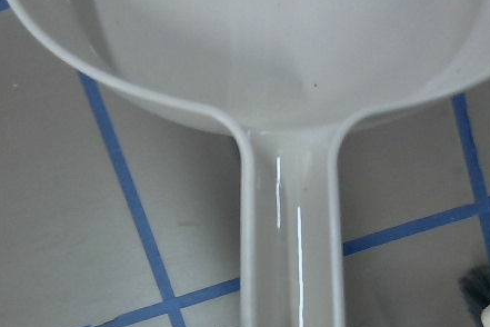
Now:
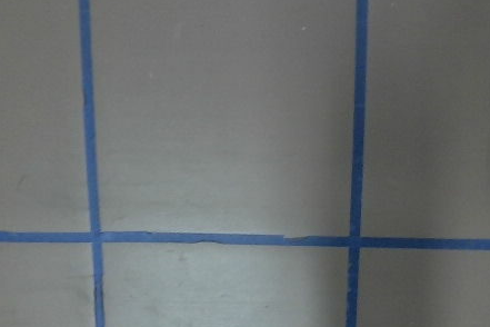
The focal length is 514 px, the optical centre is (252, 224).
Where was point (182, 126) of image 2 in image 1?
out of view
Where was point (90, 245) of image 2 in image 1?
out of view
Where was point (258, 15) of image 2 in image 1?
out of view
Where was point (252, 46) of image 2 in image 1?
out of view
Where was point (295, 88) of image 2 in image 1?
[24, 145]
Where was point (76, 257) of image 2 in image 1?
out of view
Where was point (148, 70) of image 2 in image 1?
out of view
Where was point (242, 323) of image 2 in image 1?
out of view
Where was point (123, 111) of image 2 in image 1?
out of view
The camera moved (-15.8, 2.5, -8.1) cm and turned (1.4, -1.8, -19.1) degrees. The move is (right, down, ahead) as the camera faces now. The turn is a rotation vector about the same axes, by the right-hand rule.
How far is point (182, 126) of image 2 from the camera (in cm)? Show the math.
Same point in image 1: out of view, so can't triangulate
Estimated depth ≈ 45.1 cm
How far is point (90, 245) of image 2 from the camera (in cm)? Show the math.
Same point in image 1: out of view, so can't triangulate
Estimated depth ≈ 47.1 cm
